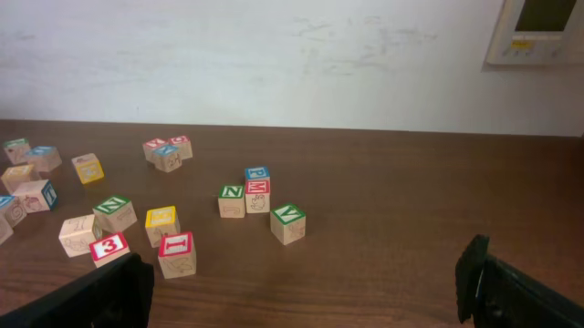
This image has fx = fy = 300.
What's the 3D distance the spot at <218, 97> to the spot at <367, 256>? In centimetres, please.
43.1
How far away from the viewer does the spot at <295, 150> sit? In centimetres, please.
53.2
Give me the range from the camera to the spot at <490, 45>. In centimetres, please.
52.5
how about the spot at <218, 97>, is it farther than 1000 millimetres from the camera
No
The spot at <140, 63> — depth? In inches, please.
22.5
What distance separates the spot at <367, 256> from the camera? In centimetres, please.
32.0
